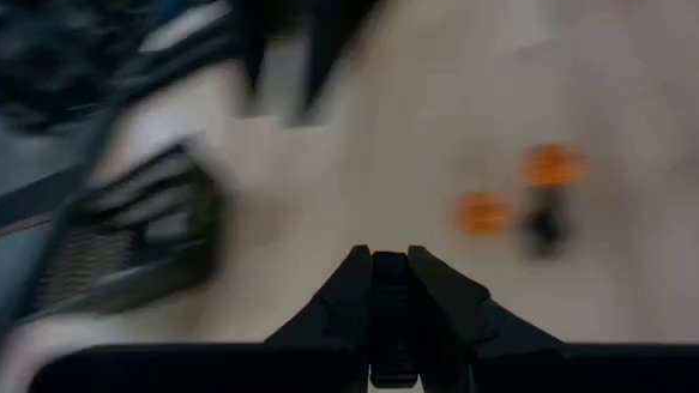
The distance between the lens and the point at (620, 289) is 0.154 m.
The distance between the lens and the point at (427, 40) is 0.294 m.
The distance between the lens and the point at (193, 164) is 0.288 m.
